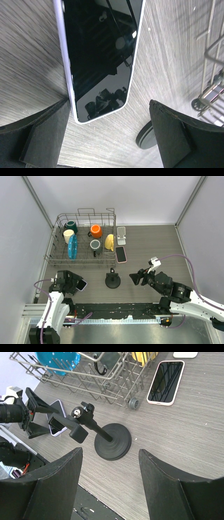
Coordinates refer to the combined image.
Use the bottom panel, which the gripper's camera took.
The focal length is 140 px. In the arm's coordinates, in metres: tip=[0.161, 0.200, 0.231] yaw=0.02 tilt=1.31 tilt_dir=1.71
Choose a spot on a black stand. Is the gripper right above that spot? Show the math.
Black stand: at (112, 442)
Where the gripper would land: (146, 476)
Gap right in the image ≈ -0.079 m
Gap up in the image ≈ 0.093 m
Image right, in the arm's axes = (cos(yaw), sin(yaw)) = (cos(0.02), sin(0.02)) = (1.000, 0.020)
Image up, in the arm's axes = (-sin(yaw), cos(yaw)) = (-0.020, 1.000)
Move = gap right · image right + gap up · image up = -0.079 · (1.000, 0.020) + 0.093 · (-0.020, 1.000) = (-0.081, 0.091) m
Goal = tip + move = (0.161, 0.200) + (-0.081, 0.091) = (0.080, 0.291) m
Length of the move = √((-0.081)² + 0.091²) = 0.122 m
Lined up (within 0.02 m)? 0.122 ≥ 0.02, so no
